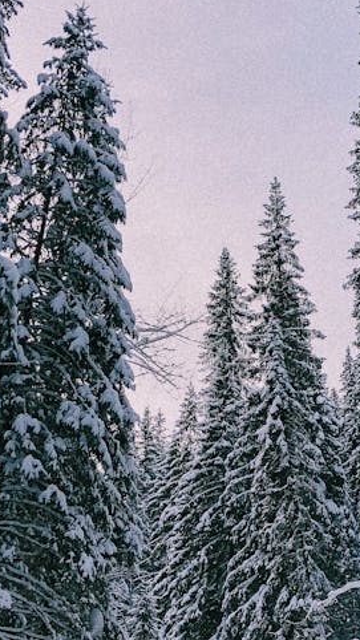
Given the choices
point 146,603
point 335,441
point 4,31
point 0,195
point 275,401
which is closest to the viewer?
point 4,31

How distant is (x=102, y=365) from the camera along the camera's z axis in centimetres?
1220

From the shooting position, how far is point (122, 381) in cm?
1222

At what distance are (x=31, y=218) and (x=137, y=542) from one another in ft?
20.1

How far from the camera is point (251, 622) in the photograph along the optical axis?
19.9 meters

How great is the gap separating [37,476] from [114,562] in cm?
325

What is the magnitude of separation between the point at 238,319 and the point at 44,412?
62.3 feet

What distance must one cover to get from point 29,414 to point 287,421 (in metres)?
11.8

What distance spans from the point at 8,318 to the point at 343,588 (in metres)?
5.38

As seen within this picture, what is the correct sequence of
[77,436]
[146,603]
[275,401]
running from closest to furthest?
[77,436], [146,603], [275,401]

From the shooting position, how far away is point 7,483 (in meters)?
10.3

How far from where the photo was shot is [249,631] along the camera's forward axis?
19.7 metres

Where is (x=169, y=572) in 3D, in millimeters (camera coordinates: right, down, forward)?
(-517, 11838, 31142)

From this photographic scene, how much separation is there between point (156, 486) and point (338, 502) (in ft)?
65.2

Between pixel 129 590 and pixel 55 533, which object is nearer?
pixel 55 533

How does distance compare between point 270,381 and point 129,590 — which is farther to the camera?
point 270,381

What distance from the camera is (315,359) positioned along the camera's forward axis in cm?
2293

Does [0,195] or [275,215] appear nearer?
[0,195]

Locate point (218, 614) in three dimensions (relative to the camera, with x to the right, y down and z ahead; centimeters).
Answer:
(146, 1132, 2534)

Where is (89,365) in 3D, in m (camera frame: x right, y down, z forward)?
(-1.51, 0.79, 11.65)

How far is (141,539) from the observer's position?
12834 mm

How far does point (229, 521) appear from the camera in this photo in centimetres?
2433

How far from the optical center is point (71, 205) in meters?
12.2
